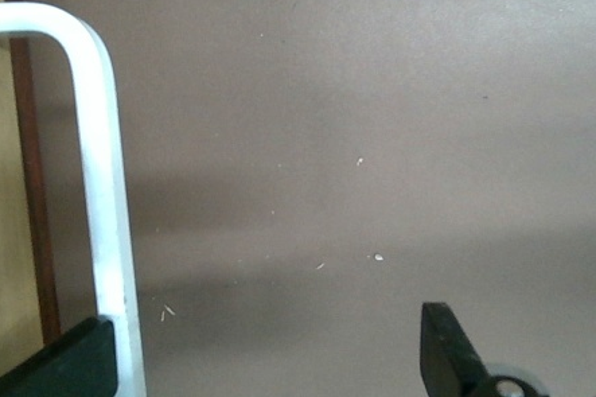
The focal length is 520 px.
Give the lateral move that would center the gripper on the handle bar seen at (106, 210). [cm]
left: 4.0

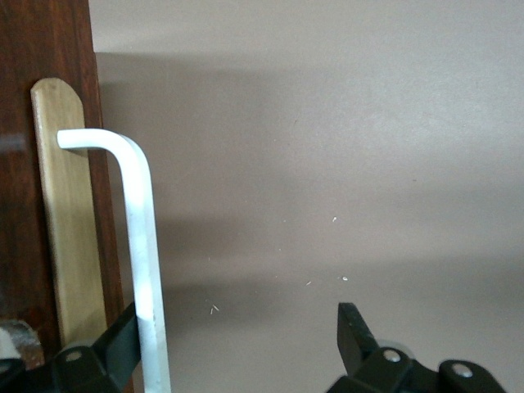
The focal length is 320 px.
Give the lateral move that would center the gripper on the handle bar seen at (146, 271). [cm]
left: 3.7

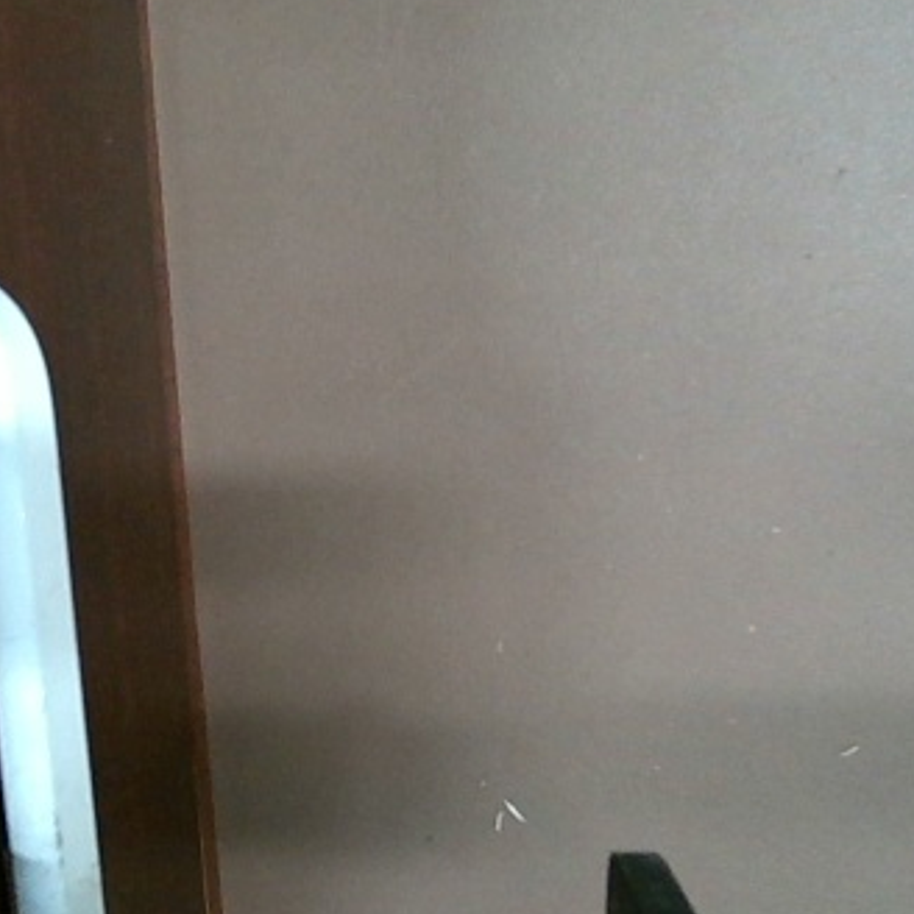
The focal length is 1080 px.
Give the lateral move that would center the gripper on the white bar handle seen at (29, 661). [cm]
left: 3.2

